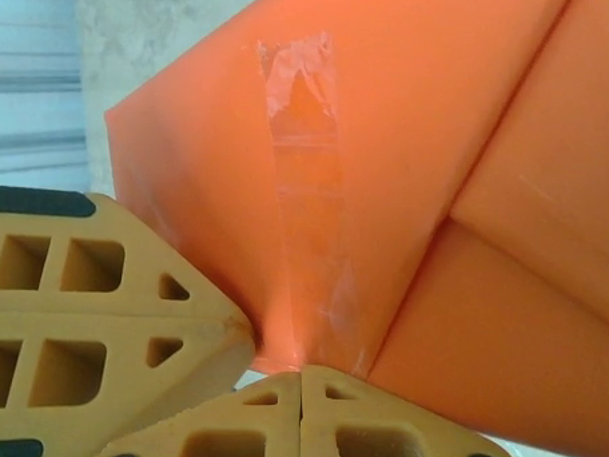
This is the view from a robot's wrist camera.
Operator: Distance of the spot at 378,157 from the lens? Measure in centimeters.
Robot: Looks like 6.7 centimeters.
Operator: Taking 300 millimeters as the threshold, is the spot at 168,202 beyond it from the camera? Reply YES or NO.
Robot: NO
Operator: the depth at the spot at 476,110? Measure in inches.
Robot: About 2.1 inches.
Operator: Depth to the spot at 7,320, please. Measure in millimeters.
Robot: 86 millimeters or so.
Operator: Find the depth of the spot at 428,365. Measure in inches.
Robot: Roughly 2.8 inches from the viewpoint.
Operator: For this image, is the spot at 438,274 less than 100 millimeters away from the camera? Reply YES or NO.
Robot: YES
